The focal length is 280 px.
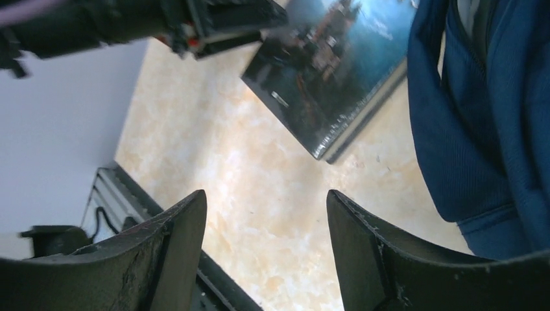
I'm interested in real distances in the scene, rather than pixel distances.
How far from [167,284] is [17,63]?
213 millimetres

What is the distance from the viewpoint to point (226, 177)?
1.119 ft

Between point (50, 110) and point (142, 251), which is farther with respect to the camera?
point (50, 110)

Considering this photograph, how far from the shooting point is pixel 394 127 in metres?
0.220

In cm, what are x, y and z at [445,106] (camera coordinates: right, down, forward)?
(8.2, -2.4, 13.4)

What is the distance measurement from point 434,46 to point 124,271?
0.549ft

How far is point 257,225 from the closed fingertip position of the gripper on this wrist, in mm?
156

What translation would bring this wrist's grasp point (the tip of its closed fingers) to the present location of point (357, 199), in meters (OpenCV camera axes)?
(0.071, 0.014, 0.081)

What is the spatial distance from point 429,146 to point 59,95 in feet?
2.076

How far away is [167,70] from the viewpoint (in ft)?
1.580

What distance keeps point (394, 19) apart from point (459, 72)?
0.100 m

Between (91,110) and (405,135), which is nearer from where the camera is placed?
(405,135)

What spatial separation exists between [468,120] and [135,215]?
49.0 centimetres

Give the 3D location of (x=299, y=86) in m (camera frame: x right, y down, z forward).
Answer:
(0.022, -0.066, 0.259)

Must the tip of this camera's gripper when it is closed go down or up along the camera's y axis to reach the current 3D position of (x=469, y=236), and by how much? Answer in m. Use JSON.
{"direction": "down", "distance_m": 0.020}

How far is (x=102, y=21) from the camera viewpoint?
218 mm

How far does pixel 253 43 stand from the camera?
1.047ft

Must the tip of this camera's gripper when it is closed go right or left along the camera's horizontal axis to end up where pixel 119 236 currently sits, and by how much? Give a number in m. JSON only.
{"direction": "left", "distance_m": 0.044}

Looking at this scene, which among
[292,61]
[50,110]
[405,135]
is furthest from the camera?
[50,110]

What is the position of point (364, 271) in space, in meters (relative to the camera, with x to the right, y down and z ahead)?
(0.029, 0.038, 0.092)

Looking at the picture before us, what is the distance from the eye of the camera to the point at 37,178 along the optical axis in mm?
545

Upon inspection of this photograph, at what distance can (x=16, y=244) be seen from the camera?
0.299 metres

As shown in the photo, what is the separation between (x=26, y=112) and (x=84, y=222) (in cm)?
26.1

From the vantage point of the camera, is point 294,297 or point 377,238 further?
point 294,297

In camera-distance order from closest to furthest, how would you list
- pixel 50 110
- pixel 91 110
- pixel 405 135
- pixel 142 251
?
pixel 142 251 < pixel 405 135 < pixel 50 110 < pixel 91 110

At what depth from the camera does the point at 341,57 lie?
23.5cm

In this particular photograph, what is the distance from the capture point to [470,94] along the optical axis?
131 mm
